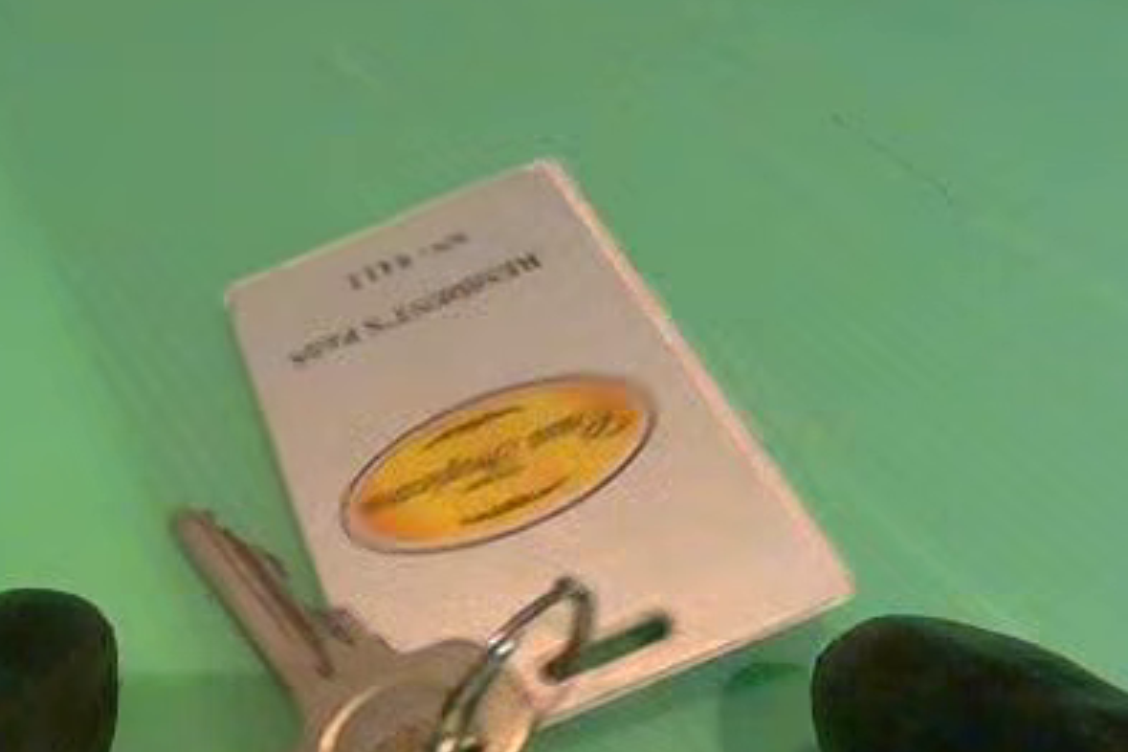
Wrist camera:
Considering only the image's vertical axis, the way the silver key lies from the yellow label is down.
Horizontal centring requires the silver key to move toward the right.
